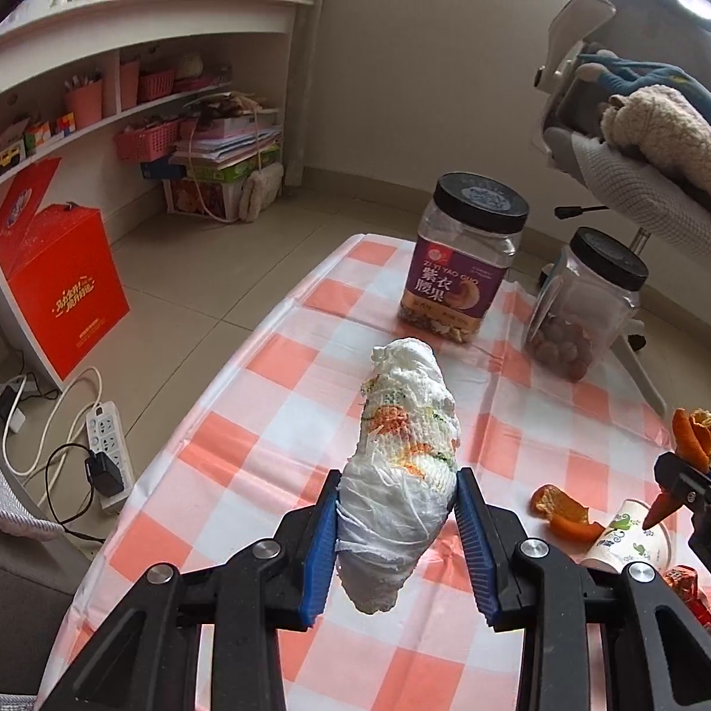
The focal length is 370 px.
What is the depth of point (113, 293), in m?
0.623
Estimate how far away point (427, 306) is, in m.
0.385
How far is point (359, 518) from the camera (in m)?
0.098
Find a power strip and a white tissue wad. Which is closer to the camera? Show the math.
Power strip: at (104, 428), depth ≈ 48.8 cm
White tissue wad: at (399, 481), depth ≈ 10.2 cm
Comparison: 10.2 < 48.8
Closer to the camera: white tissue wad
